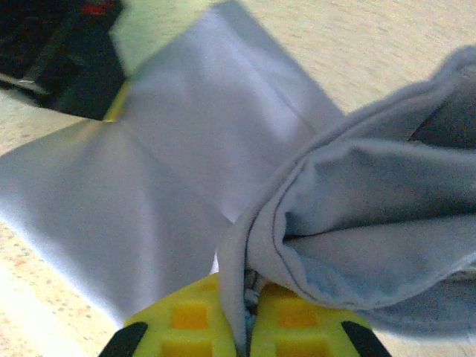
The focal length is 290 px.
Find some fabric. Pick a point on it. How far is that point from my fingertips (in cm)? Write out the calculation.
Where the fingertips would meet: at (243, 289), depth ≈ 9.3 cm
Fabric: at (128, 204), depth ≈ 22.1 cm
Forward = object depth - fingertip depth = 22.1 - 9.3 = 12.8 cm
Right of the fingertips ≈ -8.6 cm
Down from the fingertips ≈ -1.7 cm
Total distance = √(forward² + right² + down²) = √(12.8² + (-8.6)² + (-1.7)²) = 15.5 cm
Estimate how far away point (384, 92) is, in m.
0.272
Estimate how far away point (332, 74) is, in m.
0.269
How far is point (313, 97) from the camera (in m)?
0.261
